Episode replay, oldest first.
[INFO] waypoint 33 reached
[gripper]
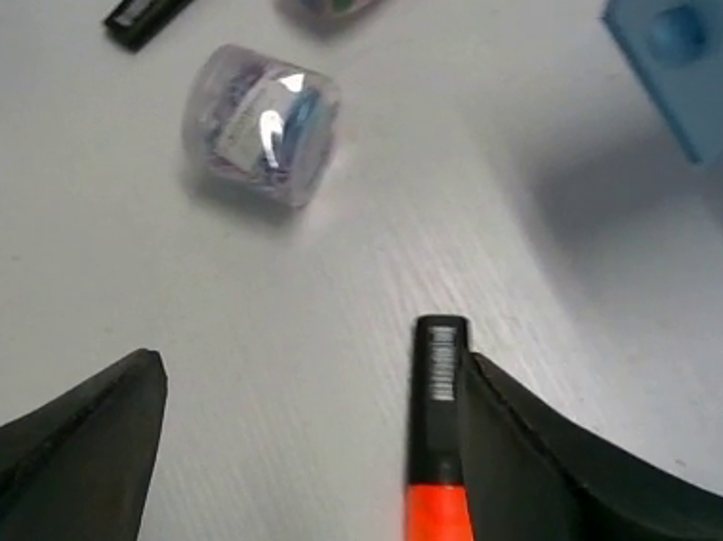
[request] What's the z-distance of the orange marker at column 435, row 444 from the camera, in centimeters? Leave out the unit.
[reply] 30.4
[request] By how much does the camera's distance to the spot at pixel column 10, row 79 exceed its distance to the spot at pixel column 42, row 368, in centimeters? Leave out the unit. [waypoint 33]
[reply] 5.2
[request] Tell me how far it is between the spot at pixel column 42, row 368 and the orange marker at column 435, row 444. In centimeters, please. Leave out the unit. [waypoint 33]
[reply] 17.9
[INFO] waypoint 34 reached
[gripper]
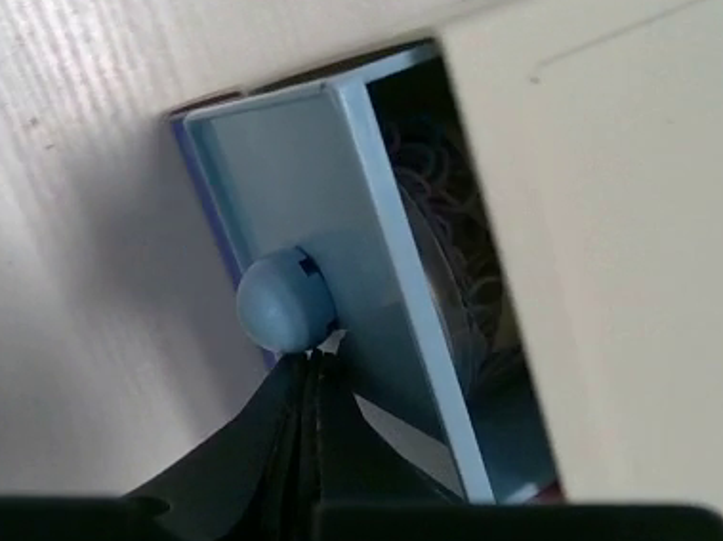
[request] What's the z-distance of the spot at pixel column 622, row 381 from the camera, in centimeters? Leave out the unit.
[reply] 11.9
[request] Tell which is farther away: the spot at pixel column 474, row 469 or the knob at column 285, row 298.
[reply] knob at column 285, row 298
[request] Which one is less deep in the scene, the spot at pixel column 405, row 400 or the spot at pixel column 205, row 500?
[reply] spot at pixel column 205, row 500
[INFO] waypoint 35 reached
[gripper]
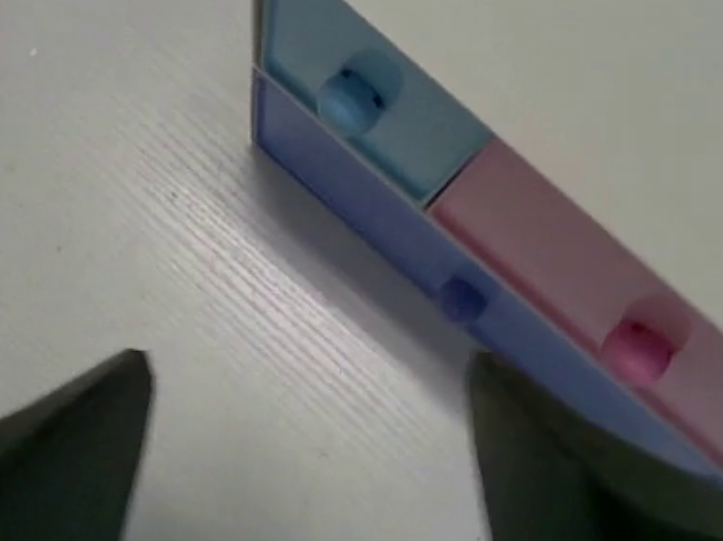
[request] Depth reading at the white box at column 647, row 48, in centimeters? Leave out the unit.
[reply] 19.2
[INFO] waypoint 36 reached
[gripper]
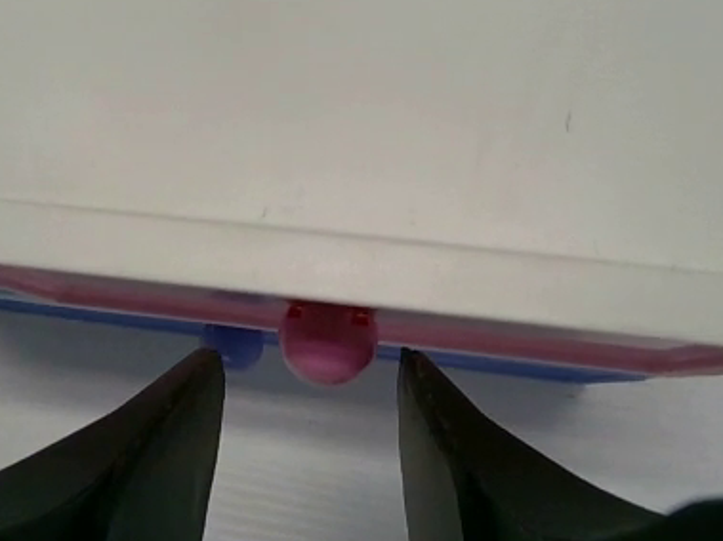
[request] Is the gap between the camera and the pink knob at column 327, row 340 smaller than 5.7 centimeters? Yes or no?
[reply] no
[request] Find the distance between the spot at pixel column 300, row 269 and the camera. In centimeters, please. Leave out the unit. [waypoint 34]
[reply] 14.3
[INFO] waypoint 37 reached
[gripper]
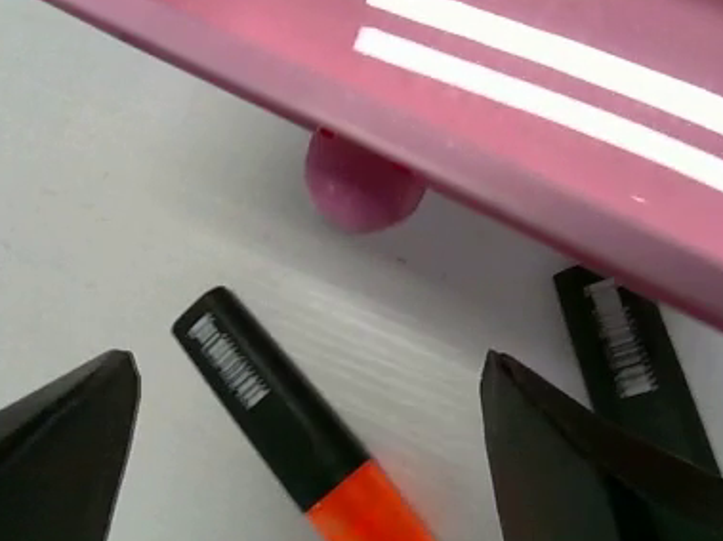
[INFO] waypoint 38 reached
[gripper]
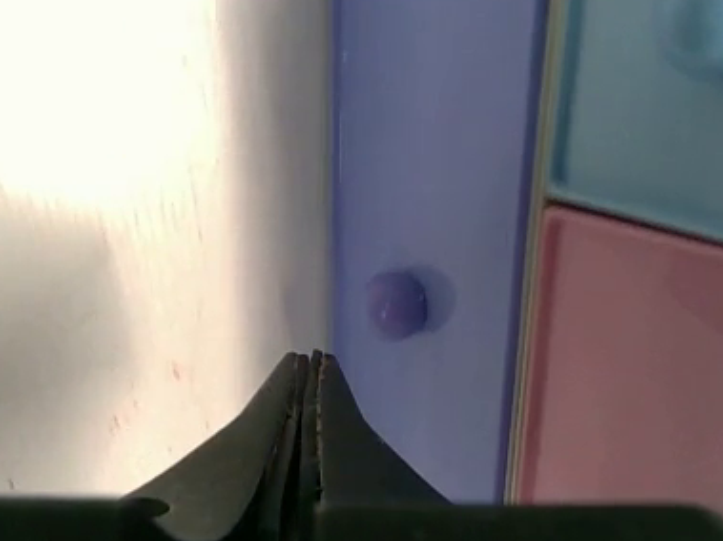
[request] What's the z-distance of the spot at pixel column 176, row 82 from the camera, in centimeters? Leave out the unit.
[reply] 19.2
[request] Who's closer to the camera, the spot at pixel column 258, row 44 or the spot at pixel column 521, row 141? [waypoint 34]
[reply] spot at pixel column 521, row 141
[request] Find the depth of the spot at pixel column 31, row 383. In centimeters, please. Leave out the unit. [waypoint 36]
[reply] 26.7
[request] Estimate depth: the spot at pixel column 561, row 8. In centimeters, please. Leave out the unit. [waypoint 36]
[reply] 11.1
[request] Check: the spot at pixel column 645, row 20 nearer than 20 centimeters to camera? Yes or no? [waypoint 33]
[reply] no
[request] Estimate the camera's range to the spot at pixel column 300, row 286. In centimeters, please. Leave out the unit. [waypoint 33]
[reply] 34.4
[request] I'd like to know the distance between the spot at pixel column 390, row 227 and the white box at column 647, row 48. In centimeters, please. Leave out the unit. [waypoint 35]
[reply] 14.2
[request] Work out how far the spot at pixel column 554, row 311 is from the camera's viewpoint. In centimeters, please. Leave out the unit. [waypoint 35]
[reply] 25.9
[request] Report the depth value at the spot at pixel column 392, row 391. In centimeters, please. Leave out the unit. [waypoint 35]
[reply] 32.7
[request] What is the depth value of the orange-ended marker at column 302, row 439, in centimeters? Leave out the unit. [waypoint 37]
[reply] 22.3
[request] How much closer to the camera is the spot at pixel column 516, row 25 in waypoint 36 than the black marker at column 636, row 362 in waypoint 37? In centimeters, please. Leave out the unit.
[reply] 9.1
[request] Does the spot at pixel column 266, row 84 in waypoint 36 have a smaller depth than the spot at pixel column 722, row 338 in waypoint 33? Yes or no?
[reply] yes
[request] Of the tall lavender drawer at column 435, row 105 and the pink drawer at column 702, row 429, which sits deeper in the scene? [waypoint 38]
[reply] tall lavender drawer
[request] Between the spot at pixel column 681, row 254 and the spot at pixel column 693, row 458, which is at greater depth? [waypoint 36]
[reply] spot at pixel column 693, row 458
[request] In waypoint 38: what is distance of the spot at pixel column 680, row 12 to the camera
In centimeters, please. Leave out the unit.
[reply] 11.8
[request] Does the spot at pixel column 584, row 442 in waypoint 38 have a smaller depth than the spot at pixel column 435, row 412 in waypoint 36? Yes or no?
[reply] no
